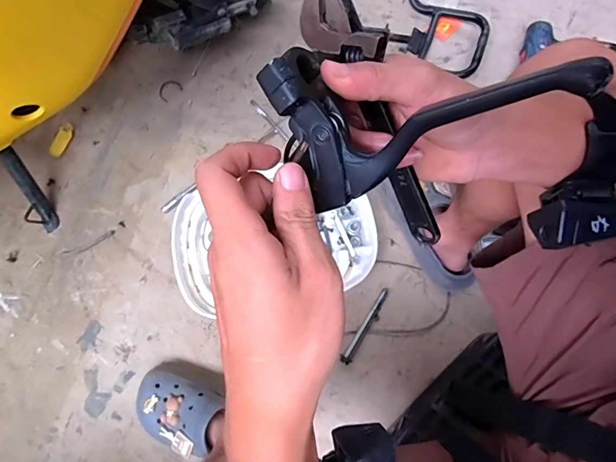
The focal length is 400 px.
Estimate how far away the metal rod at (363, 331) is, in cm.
70.4
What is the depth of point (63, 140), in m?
0.809
